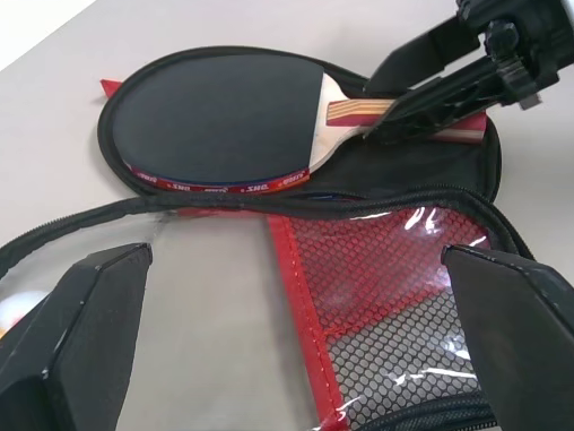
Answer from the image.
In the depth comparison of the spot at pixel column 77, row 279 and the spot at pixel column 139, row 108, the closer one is the spot at pixel column 77, row 279.
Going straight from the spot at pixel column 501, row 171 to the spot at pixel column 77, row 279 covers 25.1 cm.
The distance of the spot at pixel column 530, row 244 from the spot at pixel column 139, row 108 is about 26.7 cm.
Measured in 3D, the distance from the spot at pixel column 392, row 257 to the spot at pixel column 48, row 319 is 18.2 cm.
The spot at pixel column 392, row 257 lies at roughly 22.3 cm from the camera.
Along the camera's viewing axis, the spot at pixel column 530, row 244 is 23.0 cm out.
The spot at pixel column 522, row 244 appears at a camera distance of 22.2 cm.
